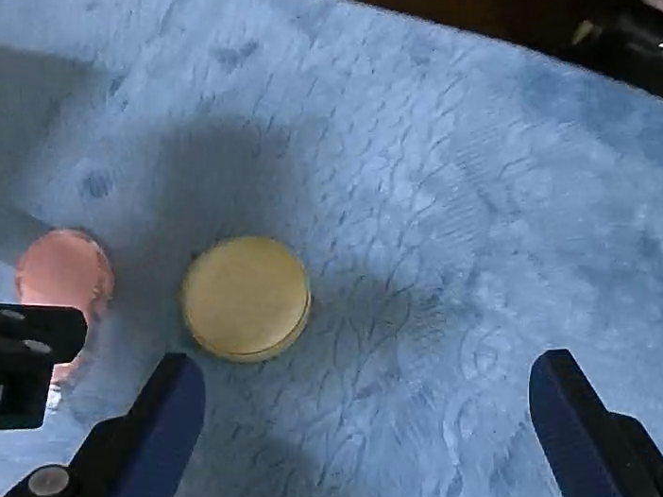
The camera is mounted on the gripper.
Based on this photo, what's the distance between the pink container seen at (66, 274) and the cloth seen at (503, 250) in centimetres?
19.5 centimeters

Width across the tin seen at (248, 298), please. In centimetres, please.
5.5 centimeters

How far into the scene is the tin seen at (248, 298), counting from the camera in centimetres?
22.6 centimeters

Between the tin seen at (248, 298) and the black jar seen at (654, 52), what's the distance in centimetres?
76.7 centimeters

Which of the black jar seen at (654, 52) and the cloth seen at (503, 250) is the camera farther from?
The black jar

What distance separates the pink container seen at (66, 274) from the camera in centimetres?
22.8 centimeters

